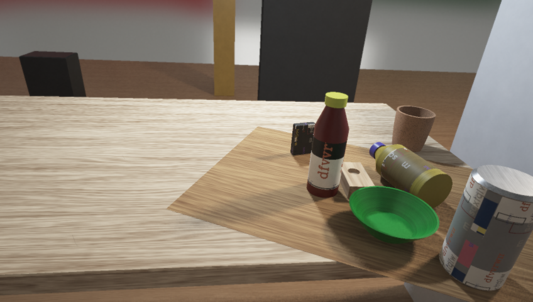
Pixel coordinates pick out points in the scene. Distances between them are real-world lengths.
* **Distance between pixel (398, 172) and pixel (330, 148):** 12.0 cm
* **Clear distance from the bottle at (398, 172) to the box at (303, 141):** 10.0 cm
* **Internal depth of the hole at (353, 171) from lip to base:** 0.6 cm
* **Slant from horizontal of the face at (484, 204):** 90°
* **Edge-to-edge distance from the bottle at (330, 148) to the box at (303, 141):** 9.1 cm
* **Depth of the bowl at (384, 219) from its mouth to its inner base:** 2.6 cm
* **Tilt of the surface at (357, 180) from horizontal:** 0°
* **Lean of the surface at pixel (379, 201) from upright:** 41°
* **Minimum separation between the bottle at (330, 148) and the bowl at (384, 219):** 3.5 cm
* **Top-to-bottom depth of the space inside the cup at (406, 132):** 6.8 cm
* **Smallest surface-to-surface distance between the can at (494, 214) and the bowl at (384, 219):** 1.1 cm
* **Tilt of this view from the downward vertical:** 63°
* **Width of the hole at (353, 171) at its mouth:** 2.0 cm
